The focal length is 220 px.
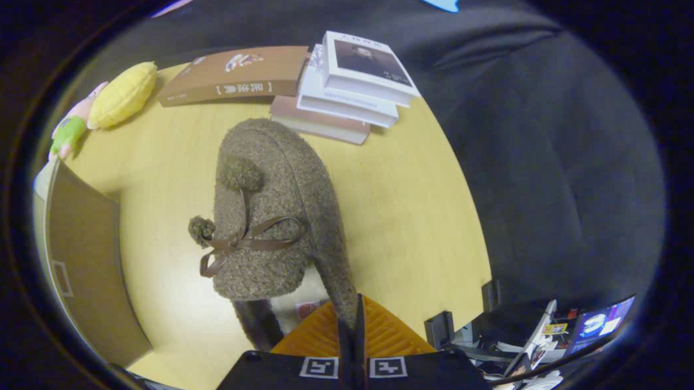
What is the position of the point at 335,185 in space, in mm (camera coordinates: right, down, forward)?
(-18, -16, 327)

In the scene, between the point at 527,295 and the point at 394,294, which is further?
the point at 527,295

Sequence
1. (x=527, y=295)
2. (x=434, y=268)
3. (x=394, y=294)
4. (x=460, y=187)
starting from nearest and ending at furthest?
(x=394, y=294), (x=434, y=268), (x=460, y=187), (x=527, y=295)

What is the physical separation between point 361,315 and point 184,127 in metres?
0.398

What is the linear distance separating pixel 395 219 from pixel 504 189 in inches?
26.85

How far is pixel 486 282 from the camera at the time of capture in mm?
361

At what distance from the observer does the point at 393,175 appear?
0.374m

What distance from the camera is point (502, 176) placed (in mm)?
720

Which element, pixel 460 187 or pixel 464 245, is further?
pixel 460 187

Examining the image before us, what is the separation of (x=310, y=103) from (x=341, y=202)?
0.186m

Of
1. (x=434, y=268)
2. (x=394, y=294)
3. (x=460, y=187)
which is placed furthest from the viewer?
(x=460, y=187)

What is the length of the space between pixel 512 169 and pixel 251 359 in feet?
3.109

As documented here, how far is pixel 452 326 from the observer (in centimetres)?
28.0

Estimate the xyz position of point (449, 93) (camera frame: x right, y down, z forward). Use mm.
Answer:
(453, -550, 809)

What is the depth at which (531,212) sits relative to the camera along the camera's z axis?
600 mm

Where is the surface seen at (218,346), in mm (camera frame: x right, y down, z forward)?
(-175, 218, 173)

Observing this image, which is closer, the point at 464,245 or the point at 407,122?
the point at 464,245

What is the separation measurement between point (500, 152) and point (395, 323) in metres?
0.908

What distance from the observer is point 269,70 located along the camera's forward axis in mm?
291

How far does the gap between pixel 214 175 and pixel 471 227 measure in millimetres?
482

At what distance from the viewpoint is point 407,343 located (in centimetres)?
7.3

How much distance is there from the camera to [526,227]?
24.57 inches

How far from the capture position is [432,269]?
12.81 inches
